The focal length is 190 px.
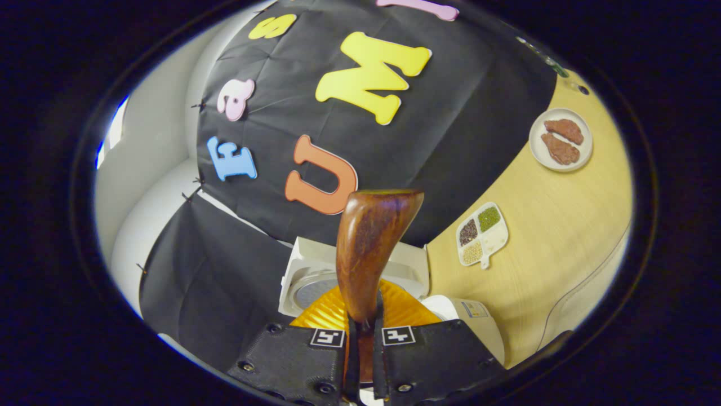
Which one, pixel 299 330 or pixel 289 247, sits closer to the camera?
pixel 299 330

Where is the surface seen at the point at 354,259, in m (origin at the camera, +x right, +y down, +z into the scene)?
(-0.004, 0.027, 0.077)

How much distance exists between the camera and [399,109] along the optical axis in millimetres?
472

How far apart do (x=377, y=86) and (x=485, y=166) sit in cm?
44.9

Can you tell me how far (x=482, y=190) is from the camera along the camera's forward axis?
528 millimetres

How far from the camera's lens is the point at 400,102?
17.90 inches

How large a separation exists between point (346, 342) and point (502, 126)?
0.66 m

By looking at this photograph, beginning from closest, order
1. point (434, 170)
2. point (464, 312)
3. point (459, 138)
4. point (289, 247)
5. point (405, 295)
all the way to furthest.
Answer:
point (405, 295), point (464, 312), point (459, 138), point (434, 170), point (289, 247)

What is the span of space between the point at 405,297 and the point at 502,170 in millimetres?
609

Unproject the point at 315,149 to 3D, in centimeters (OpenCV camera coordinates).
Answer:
(-16.3, -22.6, 58.3)

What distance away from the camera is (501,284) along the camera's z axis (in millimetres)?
260

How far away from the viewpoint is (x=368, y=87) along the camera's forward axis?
442 mm

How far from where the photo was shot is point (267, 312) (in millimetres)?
723

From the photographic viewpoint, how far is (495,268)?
0.30 metres

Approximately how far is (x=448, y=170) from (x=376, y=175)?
0.24 metres

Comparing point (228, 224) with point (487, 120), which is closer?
point (487, 120)

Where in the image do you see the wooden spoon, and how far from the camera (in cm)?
[369, 248], 7.5 cm

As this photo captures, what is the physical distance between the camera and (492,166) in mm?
469
